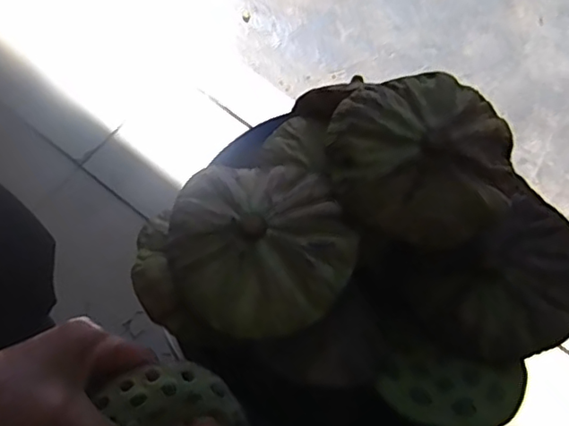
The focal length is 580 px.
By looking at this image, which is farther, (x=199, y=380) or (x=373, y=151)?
(x=373, y=151)

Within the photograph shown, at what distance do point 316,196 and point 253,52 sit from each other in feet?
2.082

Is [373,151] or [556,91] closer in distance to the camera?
[373,151]

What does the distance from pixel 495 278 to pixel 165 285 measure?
8.81 inches

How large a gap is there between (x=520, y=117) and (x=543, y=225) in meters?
0.610

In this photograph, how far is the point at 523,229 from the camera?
423 millimetres

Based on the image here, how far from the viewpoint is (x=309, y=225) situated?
0.376 m

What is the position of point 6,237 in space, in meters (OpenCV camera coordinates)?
(-0.213, 0.019, 0.432)

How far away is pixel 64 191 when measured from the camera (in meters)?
0.789

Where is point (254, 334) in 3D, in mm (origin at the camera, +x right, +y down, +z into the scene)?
(-19, 76, 363)

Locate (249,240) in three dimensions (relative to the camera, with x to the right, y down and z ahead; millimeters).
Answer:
(-22, 17, 368)

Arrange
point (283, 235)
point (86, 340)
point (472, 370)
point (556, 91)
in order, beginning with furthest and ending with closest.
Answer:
point (556, 91) → point (472, 370) → point (283, 235) → point (86, 340)

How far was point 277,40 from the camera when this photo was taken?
1014mm

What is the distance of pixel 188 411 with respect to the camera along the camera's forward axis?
31.7cm

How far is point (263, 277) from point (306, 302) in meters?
0.030

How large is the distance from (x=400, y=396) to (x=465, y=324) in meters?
0.068

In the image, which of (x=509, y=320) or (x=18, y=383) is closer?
(x=18, y=383)

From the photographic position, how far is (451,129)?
14.91 inches

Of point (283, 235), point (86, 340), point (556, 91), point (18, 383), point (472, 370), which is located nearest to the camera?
point (18, 383)

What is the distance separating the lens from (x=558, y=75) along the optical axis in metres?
1.010

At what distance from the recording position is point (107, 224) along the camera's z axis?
77.7 centimetres

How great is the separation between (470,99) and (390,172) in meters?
0.081

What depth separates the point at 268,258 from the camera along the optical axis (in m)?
0.364
